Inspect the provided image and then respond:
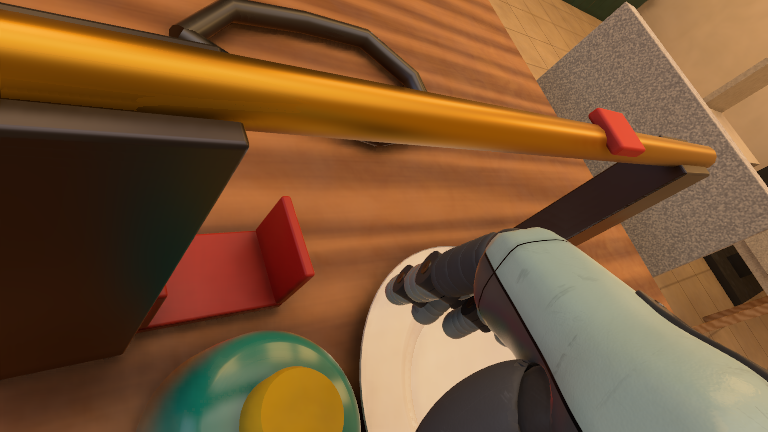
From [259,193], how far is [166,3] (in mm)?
192

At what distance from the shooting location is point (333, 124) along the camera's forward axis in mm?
138

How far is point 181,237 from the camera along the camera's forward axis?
0.493 ft

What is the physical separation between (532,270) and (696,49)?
19.667 ft

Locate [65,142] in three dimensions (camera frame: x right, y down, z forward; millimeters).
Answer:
(-65, -15, 95)

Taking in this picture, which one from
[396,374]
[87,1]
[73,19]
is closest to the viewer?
[73,19]

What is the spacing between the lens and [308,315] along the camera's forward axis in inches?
12.70

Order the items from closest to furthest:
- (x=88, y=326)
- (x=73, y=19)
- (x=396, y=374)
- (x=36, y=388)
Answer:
(x=73, y=19), (x=88, y=326), (x=36, y=388), (x=396, y=374)

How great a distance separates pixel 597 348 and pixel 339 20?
526 millimetres

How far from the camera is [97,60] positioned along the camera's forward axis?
0.096 metres

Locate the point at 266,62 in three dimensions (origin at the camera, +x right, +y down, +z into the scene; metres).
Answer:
(-0.032, -0.042, 0.125)

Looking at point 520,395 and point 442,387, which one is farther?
point 442,387

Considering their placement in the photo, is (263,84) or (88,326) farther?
(88,326)

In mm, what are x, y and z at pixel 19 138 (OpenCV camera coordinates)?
(-71, -15, 90)

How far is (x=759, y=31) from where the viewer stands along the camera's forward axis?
4447 mm

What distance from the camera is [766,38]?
14.467 feet

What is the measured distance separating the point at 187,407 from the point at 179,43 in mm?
156

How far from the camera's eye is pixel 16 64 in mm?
88

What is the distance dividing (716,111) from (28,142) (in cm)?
418.7

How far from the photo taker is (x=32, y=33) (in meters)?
0.090

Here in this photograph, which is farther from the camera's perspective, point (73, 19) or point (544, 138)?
point (544, 138)

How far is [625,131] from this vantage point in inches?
10.20

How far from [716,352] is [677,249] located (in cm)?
89.4
